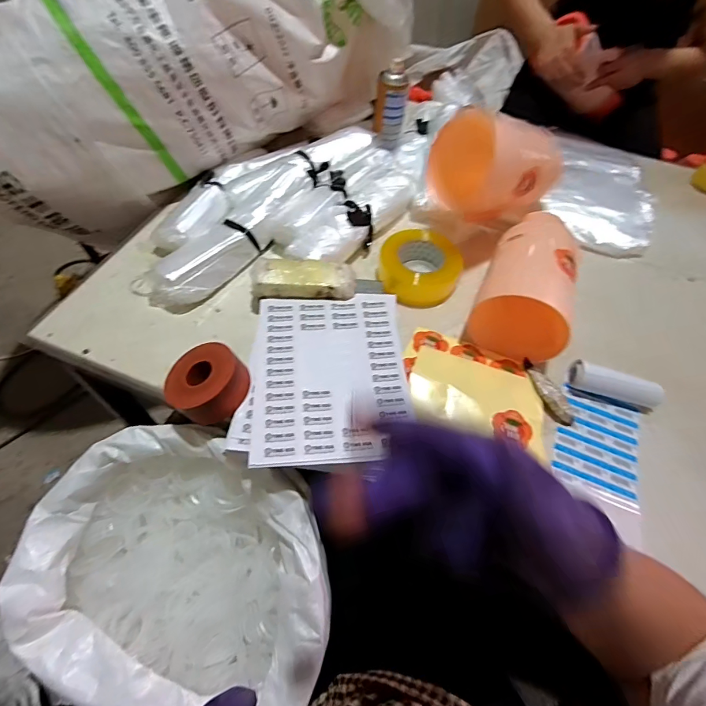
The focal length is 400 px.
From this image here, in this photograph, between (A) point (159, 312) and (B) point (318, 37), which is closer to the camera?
(A) point (159, 312)

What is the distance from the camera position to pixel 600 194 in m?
0.82

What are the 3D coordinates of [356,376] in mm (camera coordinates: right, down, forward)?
(5, 32, 549)

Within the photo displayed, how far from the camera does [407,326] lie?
0.68 metres

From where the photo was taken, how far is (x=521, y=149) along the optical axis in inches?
24.44

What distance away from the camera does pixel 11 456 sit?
1.10 m

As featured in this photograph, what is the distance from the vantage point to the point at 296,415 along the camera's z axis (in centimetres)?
52.2

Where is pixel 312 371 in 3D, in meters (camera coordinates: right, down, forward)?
(-0.056, 0.025, 0.556)

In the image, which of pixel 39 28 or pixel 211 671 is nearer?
pixel 211 671

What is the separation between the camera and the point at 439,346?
623 mm

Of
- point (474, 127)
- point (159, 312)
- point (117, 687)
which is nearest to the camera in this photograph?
point (117, 687)

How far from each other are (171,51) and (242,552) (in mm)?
774

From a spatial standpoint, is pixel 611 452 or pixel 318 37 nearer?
pixel 611 452

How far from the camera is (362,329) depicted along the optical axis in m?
0.60

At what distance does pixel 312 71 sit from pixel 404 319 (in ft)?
1.66

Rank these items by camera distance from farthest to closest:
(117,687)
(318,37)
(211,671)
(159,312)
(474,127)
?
(318,37)
(159,312)
(474,127)
(211,671)
(117,687)

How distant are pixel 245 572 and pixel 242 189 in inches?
25.09

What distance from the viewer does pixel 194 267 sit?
2.091 feet

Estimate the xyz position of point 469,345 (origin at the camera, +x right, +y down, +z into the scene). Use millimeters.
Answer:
(179, -12, 622)

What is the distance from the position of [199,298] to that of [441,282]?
40.2 centimetres

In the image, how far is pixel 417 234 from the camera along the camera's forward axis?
65.6 cm

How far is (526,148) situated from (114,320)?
69.3cm

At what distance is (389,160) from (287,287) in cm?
40.6
